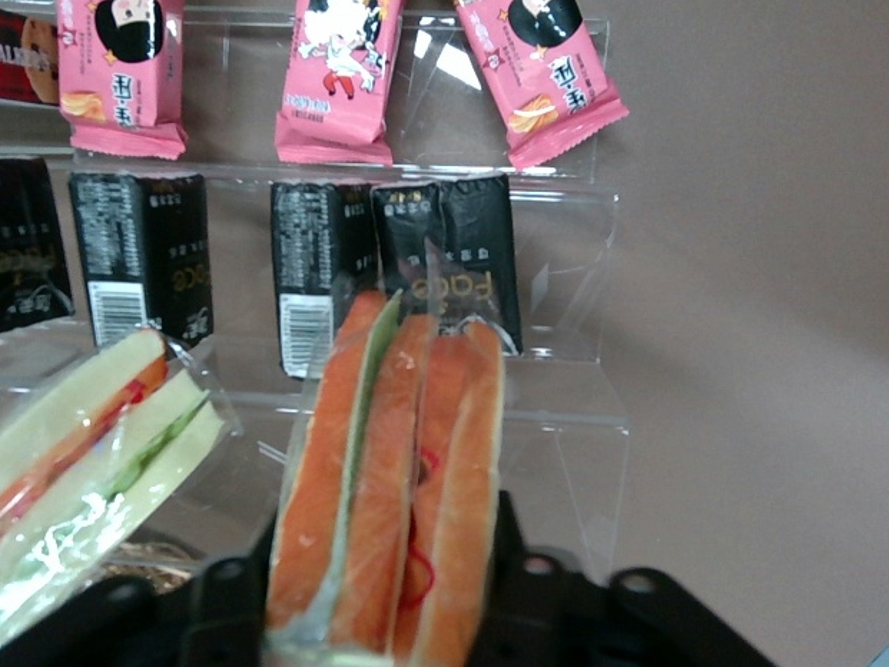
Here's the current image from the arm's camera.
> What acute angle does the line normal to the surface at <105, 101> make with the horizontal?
88 deg.
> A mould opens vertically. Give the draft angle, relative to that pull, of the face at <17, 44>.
4 deg.
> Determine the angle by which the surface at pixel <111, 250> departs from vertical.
89 deg.
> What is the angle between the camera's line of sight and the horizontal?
75 deg.
